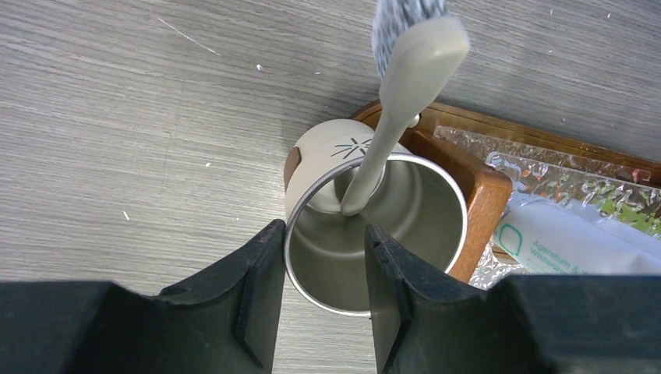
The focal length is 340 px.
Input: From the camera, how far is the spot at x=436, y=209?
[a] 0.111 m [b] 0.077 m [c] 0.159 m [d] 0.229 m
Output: c
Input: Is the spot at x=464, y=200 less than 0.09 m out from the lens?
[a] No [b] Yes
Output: a
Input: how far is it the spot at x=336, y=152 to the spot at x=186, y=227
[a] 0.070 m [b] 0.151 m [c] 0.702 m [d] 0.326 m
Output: b
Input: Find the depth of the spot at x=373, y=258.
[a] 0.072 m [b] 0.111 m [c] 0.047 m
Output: b
